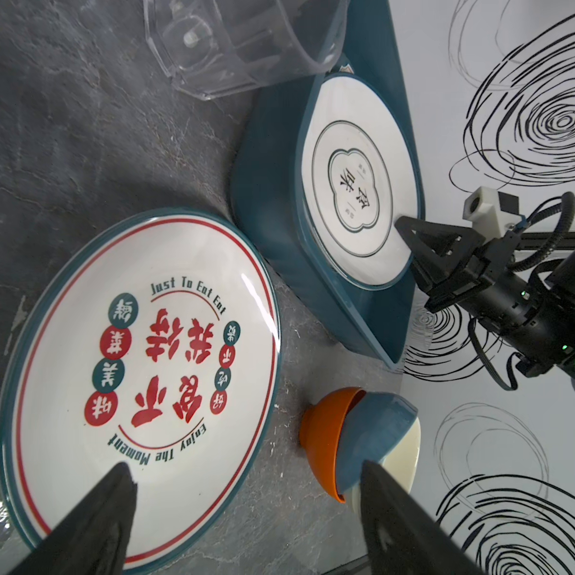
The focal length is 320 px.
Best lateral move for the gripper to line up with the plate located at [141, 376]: left.
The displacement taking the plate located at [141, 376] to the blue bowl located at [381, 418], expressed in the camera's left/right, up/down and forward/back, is 19.1 cm right, 6.5 cm down and 11.4 cm forward.
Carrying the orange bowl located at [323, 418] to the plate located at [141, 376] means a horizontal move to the left in the frame.
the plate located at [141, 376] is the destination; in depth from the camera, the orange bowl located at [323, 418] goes closer
